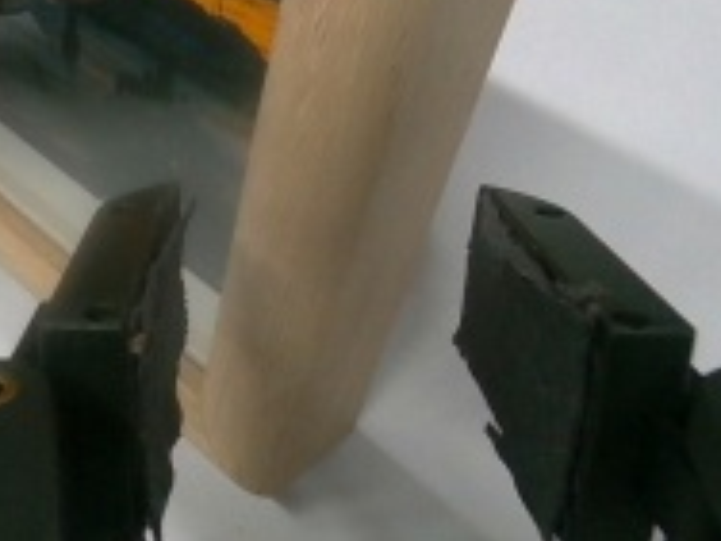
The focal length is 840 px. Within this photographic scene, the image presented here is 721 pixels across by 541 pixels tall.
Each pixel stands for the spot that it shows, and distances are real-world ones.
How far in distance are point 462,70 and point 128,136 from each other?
0.210 feet

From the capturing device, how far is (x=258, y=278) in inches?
3.81

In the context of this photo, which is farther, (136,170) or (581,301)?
(136,170)

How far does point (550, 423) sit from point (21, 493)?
4.9 centimetres

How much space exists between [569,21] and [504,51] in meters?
0.02

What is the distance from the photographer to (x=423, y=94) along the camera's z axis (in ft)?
0.27

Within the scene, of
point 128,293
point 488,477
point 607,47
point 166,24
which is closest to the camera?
point 128,293

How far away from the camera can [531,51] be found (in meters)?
0.21

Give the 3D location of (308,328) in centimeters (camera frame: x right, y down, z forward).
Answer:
(-0.6, 0.7, 10.0)

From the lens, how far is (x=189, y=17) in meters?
0.11

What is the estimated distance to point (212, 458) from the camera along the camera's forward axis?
14.8cm

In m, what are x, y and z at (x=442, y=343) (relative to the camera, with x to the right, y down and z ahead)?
(0.016, 0.014, 0.169)

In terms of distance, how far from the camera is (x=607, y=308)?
0.08m

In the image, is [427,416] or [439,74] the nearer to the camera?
[439,74]

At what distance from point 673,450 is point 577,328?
13mm

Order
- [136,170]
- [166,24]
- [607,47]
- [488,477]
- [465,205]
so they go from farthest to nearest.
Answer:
[607,47]
[465,205]
[488,477]
[136,170]
[166,24]

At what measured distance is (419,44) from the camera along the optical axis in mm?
76

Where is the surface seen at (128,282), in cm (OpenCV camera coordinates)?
(-2.1, 0.1, 7.4)

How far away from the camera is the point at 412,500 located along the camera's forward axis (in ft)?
0.50

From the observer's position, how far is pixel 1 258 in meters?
0.16

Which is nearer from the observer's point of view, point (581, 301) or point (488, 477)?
point (581, 301)

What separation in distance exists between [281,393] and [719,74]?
147 mm

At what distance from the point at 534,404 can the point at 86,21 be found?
0.291 feet
